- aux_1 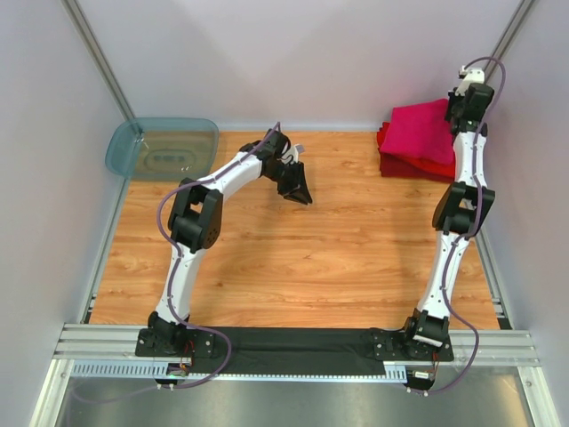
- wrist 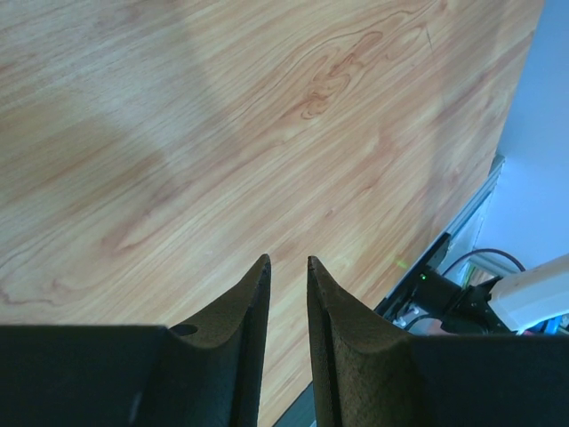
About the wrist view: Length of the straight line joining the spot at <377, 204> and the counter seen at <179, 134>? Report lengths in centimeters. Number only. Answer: 23.3
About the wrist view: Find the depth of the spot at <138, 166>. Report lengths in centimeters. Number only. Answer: 15.0
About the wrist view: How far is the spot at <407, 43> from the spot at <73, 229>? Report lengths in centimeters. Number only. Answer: 24.8
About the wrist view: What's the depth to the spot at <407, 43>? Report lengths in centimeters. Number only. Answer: 25.6
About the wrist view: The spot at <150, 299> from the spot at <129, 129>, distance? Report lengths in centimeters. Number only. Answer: 9.6
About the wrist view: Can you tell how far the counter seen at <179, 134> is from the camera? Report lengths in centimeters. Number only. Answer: 15.7
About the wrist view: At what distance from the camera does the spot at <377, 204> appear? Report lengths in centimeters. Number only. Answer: 34.5
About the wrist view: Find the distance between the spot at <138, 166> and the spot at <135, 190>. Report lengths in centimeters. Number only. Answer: 1.1
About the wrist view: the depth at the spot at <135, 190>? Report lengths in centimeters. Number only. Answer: 15.4
